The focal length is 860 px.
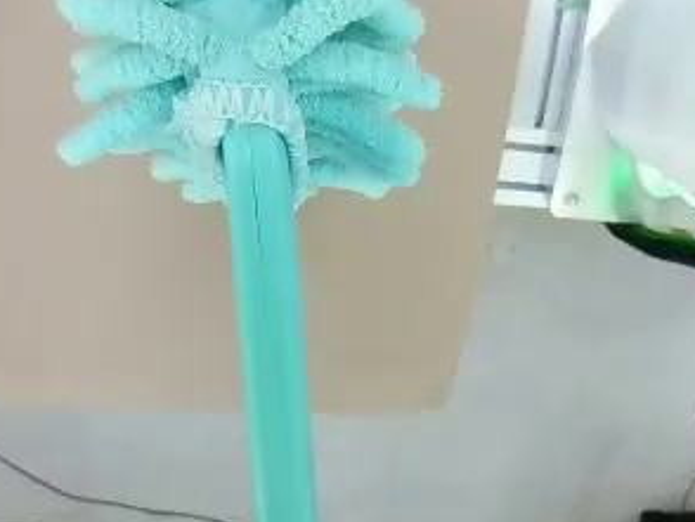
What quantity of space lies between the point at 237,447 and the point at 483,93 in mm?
1268

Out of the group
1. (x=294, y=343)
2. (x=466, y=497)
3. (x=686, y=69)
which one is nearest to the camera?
(x=294, y=343)

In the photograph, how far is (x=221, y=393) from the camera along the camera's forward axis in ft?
1.59

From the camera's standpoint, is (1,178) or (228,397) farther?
(228,397)

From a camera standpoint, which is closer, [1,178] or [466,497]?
[1,178]

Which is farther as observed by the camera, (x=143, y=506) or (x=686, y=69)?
(x=143, y=506)

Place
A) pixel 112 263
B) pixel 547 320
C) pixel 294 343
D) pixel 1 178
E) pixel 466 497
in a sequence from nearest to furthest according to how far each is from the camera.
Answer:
pixel 294 343 < pixel 1 178 < pixel 112 263 < pixel 547 320 < pixel 466 497

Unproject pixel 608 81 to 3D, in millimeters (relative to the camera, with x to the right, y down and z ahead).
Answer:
(177, -122, 554)

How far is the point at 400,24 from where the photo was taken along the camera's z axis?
0.14 meters

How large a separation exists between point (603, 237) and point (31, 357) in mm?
1201

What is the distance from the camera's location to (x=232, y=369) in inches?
18.90

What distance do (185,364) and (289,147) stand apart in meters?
0.36

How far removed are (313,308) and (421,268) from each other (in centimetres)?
6.4

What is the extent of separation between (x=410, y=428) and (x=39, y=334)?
1227mm

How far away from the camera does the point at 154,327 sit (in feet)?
1.51

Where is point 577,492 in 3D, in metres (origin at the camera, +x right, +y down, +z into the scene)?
(0.504, 0.484, 1.753)

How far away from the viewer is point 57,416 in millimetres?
1503

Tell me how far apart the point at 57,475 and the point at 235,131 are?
5.223ft

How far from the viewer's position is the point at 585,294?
1524 mm

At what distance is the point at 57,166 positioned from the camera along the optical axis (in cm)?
41.1

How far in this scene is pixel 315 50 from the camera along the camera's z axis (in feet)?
0.45

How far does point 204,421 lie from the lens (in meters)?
1.55

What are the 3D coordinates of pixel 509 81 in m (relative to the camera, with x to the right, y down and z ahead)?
(0.083, -0.092, 0.427)
